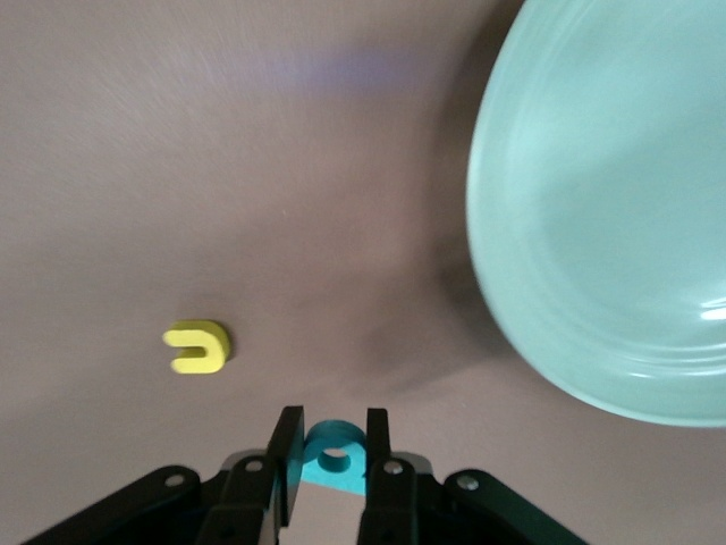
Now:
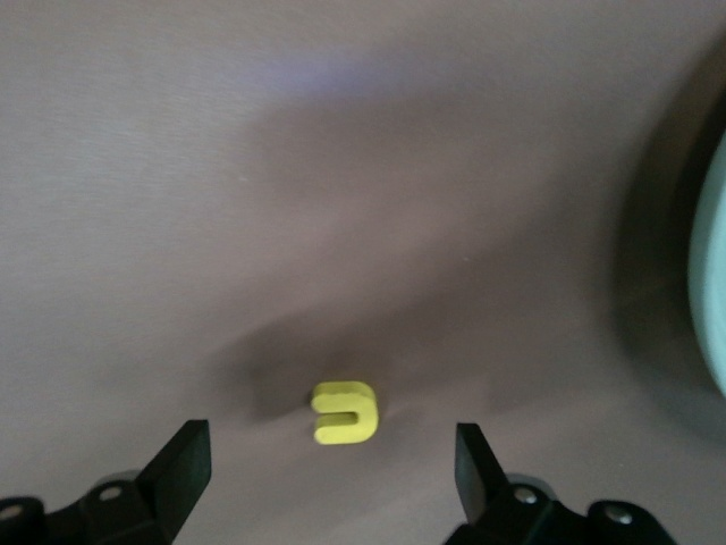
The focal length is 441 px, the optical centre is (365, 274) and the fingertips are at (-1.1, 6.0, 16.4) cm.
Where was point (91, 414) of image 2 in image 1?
out of view
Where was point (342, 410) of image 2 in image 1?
[191, 344]
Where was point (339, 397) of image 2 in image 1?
[187, 333]
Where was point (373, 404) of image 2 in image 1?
[218, 341]
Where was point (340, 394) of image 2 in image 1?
[188, 331]
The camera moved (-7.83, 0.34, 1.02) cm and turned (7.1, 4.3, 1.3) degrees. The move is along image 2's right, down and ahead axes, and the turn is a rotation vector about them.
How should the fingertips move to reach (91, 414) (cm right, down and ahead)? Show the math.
In image 1: out of view, so can't triangulate
Depth ≈ 17.1 cm
Right of the camera ≈ -10.8 cm
Down from the camera ≈ 5.5 cm
From the fingertips = (right, down, depth) − fingertips = (-10.8, 5.5, 17.1) − (-1.1, 6.0, 16.4) = (-9.7, -0.5, 0.7) cm
Between the fingers? no
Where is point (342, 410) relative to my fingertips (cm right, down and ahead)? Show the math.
In image 1: (191, 344)
Lens distortion: small
With the camera's turn undone = (191, 344) rotated by (-7.1, -4.3, -1.3) degrees = (148, 410)
Shift in x = 148 − 342 = -194 px
Pixels from centre = 148 − 365 = -217 px
Depth = (focal length × move right − pixels from centre × move ahead) / shift = (441 × (-7.83) − (-217) × 1.02) / (-194) = (-3453.03 − (-221.34)) / (-194) = -3231.69 / (-194) = 16.7 cm
Right of the camera = (x − centre x) × depth / focal length = (342 − 365) × 16.7 / 441 = -0.9 cm
Down from the camera = (y − centre y) × depth / focal length = (410 − 274) × 16.7 / 441 = 5.2 cm
From the fingertips = (right, down, depth) − fingertips = (-0.9, 5.2, 16.7) − (-1.1, 6.0, 16.4) = (0.2, -0.8, 0.3) cm
Between the fingers? yes
